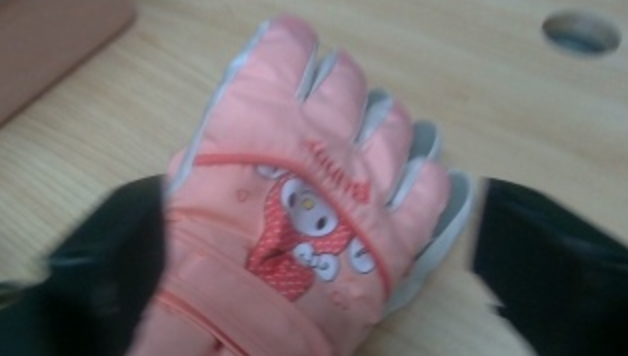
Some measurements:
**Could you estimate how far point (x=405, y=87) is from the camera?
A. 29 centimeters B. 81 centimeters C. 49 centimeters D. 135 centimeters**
A.

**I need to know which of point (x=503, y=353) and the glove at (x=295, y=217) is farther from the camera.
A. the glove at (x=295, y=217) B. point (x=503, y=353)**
B.

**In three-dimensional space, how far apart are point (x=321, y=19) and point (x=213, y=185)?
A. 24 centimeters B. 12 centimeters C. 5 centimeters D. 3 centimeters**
A.

